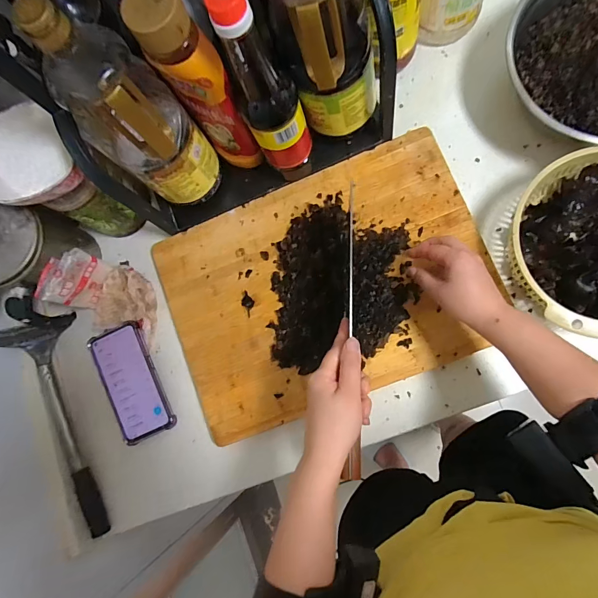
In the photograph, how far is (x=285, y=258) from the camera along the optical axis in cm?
50.8

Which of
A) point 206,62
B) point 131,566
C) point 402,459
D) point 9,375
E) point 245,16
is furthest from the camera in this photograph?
point 402,459

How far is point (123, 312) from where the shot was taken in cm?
55.5

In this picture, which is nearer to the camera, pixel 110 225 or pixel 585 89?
pixel 585 89

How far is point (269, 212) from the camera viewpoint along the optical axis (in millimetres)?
537

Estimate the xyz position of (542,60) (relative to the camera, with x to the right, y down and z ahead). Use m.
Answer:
(0.318, -0.308, 0.475)

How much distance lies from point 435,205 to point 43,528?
670 millimetres

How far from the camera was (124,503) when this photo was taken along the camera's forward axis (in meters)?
0.549

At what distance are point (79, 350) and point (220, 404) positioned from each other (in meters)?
0.268

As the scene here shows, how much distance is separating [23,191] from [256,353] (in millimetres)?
337

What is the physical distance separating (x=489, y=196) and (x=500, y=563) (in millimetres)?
423

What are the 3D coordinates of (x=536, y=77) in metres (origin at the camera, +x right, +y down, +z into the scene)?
(0.315, -0.291, 0.482)

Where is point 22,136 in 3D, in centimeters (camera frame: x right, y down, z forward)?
(-32.2, -18.8, 47.0)

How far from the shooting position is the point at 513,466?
1.652 feet

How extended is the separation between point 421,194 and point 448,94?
16.1cm

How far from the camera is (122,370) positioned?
0.549 m

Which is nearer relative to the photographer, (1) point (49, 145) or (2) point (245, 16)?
(2) point (245, 16)

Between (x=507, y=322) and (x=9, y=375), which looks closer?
(x=507, y=322)

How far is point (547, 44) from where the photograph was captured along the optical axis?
46.9 centimetres

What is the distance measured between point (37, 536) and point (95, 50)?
0.562 metres

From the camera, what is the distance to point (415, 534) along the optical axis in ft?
1.132

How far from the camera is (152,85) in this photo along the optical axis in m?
0.406

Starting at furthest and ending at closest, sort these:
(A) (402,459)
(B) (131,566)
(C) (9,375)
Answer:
(A) (402,459) → (B) (131,566) → (C) (9,375)
